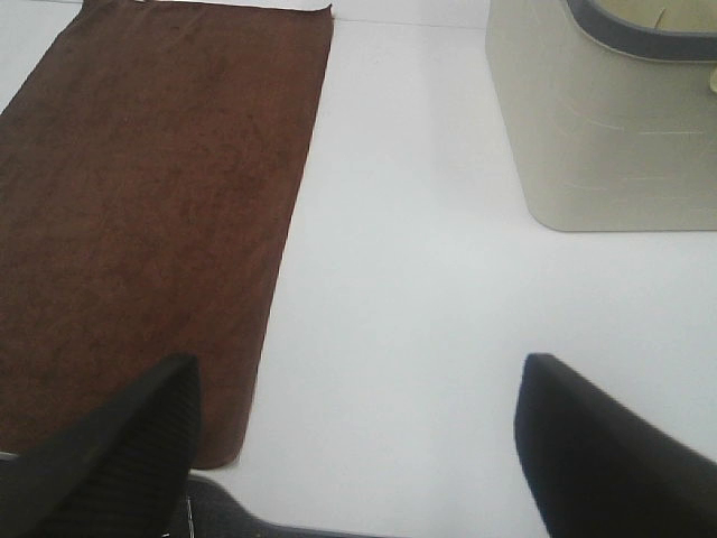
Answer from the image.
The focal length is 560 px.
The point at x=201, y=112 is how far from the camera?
Roughly 61 centimeters.

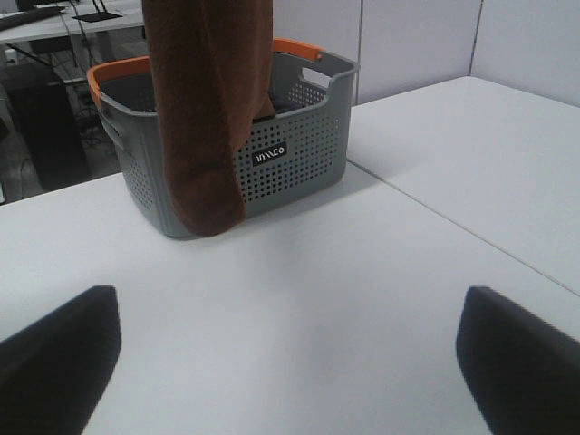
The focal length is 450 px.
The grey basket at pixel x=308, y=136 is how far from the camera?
Roughly 58 centimeters.

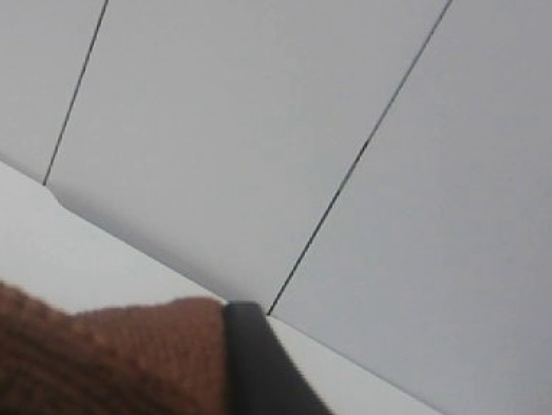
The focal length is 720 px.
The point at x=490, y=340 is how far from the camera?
Roughly 77 centimeters.

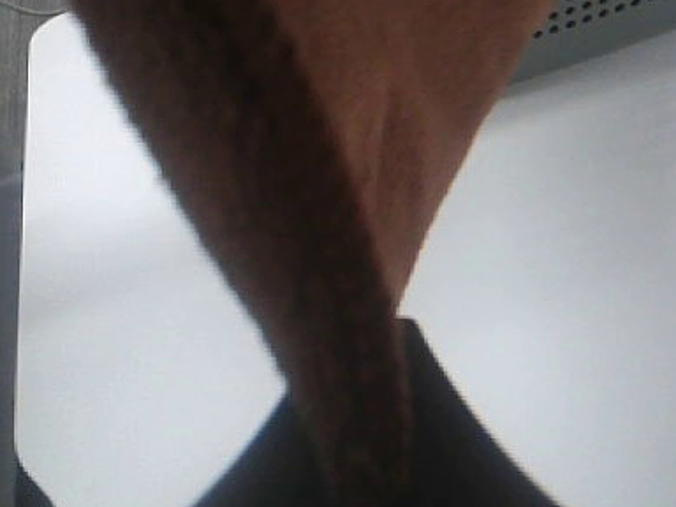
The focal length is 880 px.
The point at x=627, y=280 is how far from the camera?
Roughly 39 centimeters.

